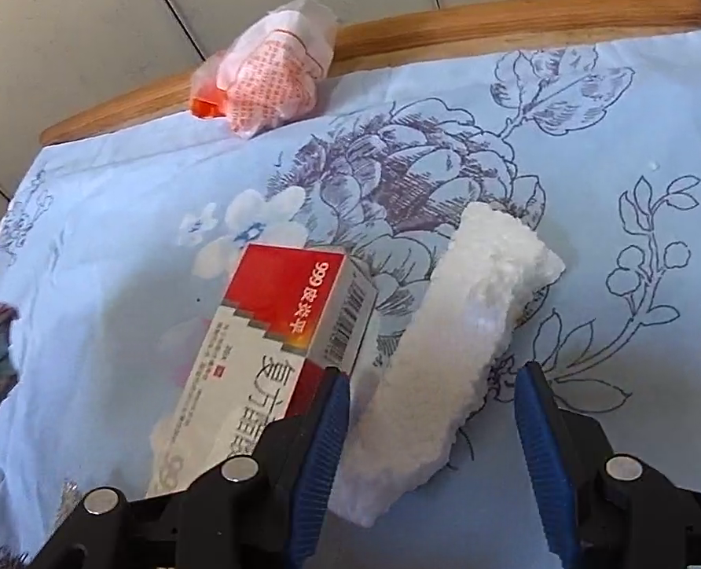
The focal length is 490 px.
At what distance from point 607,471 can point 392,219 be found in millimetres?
119

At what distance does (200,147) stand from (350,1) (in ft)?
1.970

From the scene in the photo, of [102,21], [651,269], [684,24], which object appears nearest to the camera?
[651,269]

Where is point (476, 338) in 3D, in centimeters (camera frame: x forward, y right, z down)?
(12.8, 3.4, 1.5)

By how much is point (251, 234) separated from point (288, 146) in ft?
0.137

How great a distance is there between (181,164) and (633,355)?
0.727 ft

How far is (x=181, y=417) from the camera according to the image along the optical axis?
0.139 m

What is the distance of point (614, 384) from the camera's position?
11.8 cm

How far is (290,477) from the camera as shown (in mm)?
84

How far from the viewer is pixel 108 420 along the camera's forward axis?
18.1 centimetres

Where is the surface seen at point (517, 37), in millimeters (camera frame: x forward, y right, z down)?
(194, 75, -115)

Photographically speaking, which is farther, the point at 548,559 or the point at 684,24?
the point at 684,24

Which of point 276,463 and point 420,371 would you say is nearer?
point 276,463

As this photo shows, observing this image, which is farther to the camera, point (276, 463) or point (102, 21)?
point (102, 21)

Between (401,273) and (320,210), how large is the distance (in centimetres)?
4.7

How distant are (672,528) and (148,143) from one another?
0.970ft

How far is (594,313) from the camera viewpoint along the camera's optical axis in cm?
12.9

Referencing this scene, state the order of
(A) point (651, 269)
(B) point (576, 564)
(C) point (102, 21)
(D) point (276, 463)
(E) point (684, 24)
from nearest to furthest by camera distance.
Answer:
(B) point (576, 564) < (D) point (276, 463) < (A) point (651, 269) < (E) point (684, 24) < (C) point (102, 21)

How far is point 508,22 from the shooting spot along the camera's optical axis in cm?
19.8

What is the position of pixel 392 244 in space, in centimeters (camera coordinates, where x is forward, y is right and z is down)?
(16.7, 1.5, -1.4)

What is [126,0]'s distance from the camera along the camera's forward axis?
1.773ft

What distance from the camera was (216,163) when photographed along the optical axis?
224 mm

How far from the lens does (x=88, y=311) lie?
217 millimetres
